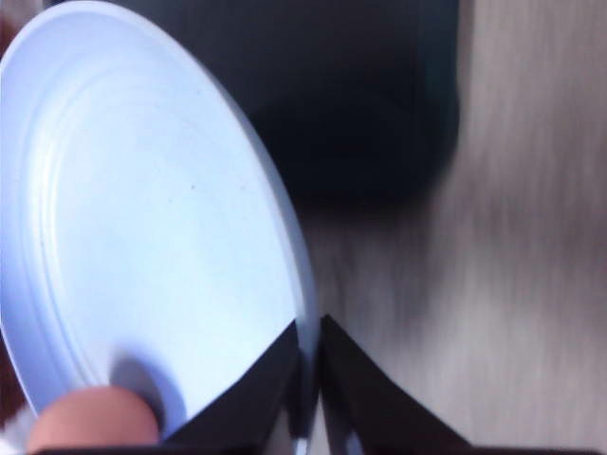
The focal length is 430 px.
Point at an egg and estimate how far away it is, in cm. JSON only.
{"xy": [96, 416], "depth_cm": 17.1}
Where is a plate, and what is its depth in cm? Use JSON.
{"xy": [156, 267], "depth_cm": 16.5}
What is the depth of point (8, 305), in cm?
20.7
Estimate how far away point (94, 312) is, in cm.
19.7
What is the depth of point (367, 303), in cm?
16.9
